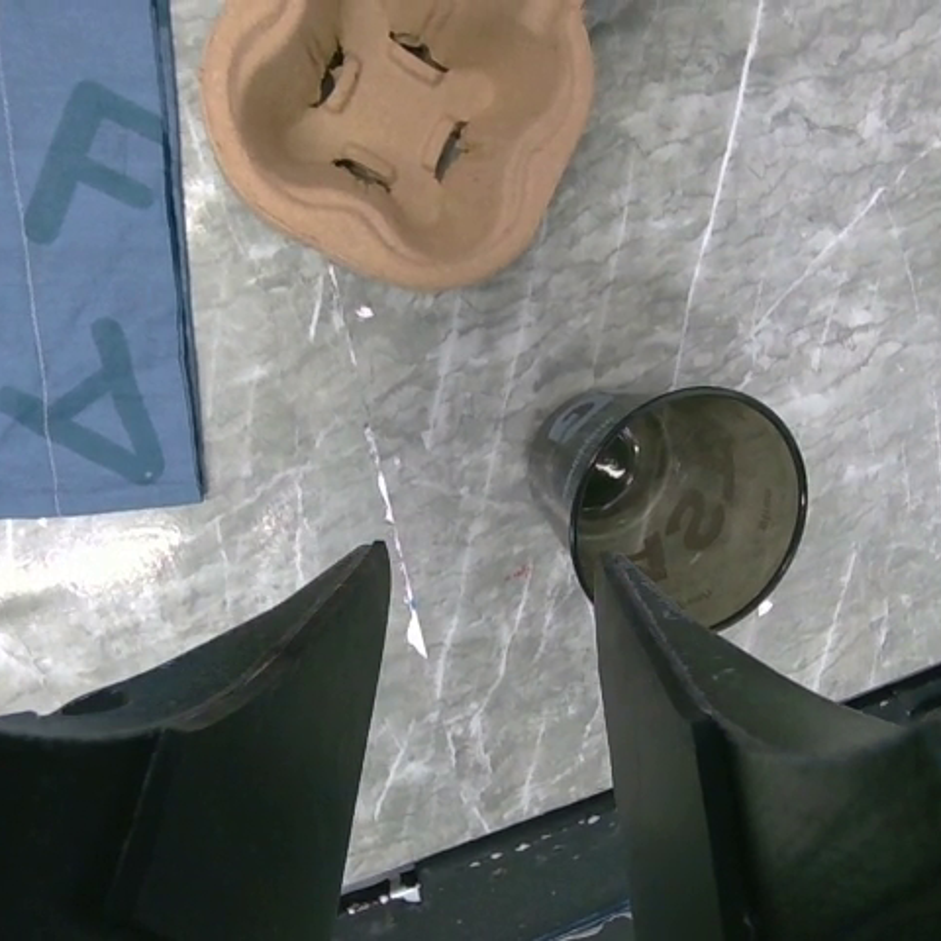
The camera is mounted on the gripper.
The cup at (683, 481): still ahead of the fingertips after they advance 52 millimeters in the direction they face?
yep
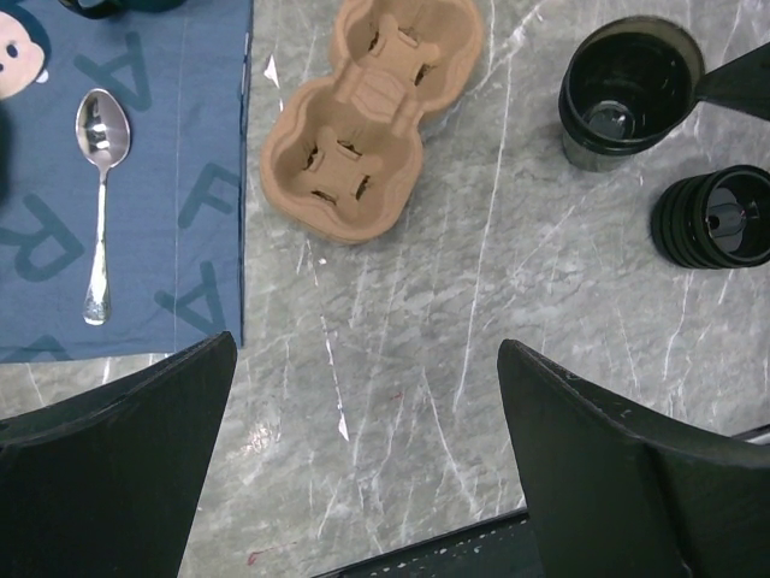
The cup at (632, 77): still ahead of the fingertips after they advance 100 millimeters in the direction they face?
yep
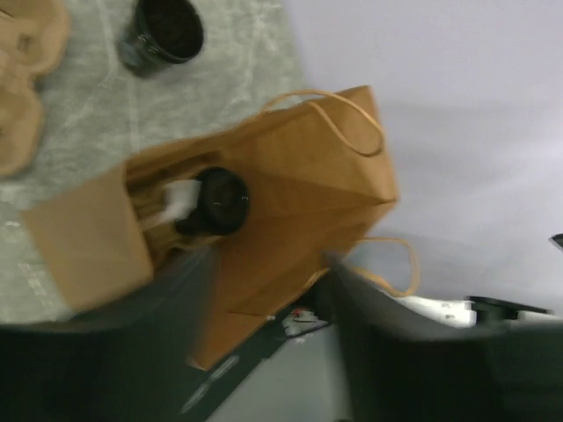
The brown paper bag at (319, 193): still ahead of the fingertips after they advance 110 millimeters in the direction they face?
yep
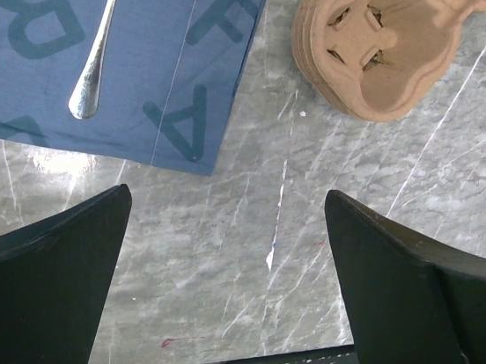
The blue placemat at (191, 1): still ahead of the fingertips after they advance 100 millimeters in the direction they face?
yep
